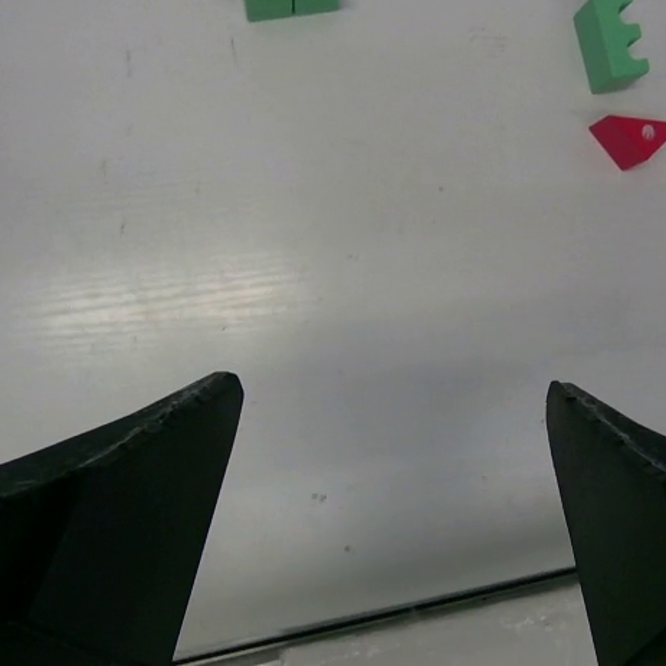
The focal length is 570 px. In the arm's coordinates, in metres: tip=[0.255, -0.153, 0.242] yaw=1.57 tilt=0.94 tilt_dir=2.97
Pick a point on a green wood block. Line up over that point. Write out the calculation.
Green wood block: at (606, 39)
Spot straight below the gripper: (324, 364)
Offset right in the picture ≈ 0.187 m
Offset up in the picture ≈ 0.225 m
Picture right, in the arm's axes = (cos(yaw), sin(yaw)) = (cos(1.57), sin(1.57)) = (0.001, 1.000)
Picture up, in the arm's axes = (-sin(yaw), cos(yaw)) = (-1.000, 0.001)
Move = offset right × picture right + offset up × picture up = 0.187 × (0.001, 1.000) + 0.225 × (-1.000, 0.001) = (-0.225, 0.187) m
Target = tip + move = (0.255, -0.153) + (-0.225, 0.187) = (0.030, 0.034) m
Distance to move = √((-0.225)² + 0.187²) = 0.293 m
Lined up already (within 0.02 m)? 0.293 ≥ 0.02, so no
